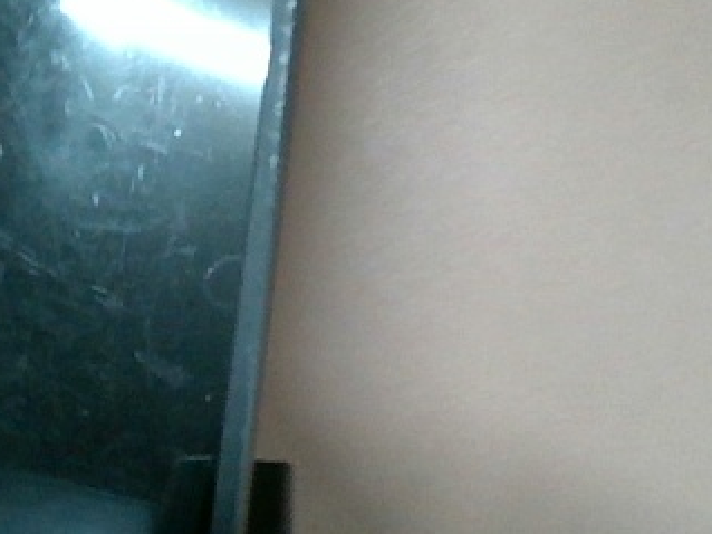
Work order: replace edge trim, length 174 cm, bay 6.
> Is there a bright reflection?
Yes, at the top left.
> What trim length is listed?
The listed trim length is 174 cm.
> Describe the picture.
A dark, glossy, scratched panel with a grey edge fills the left side, next to a plain beige surface on the right.
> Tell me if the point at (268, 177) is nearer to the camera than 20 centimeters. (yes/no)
yes
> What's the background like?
A plain beige surface.
